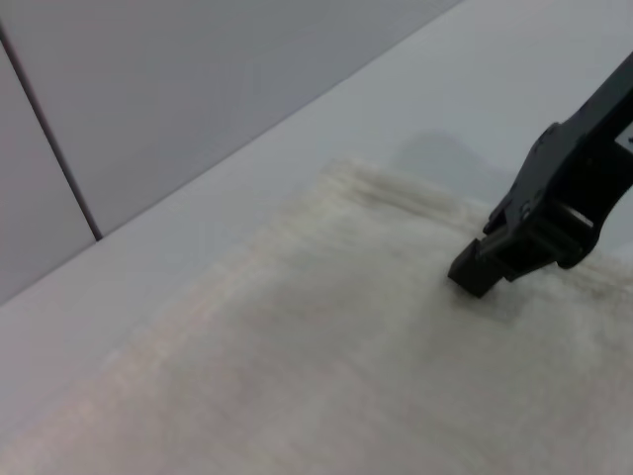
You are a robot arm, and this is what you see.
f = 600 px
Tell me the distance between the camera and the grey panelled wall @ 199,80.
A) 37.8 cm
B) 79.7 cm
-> A
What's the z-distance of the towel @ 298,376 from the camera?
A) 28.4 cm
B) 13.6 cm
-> A
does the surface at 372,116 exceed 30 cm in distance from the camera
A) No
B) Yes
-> B
